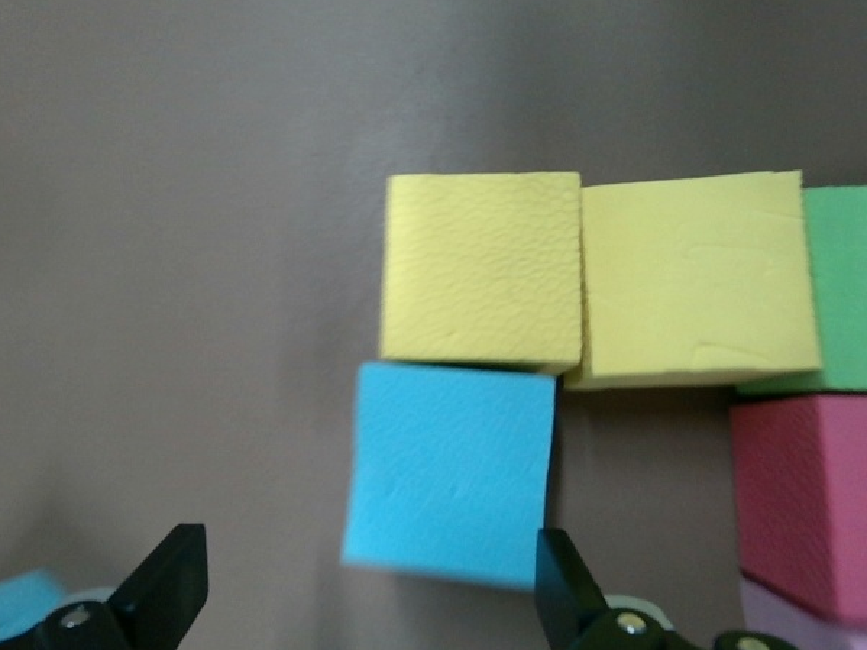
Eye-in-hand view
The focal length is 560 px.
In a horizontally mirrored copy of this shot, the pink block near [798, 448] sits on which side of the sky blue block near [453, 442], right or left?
left
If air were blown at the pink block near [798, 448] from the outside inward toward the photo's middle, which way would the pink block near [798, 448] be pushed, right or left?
left
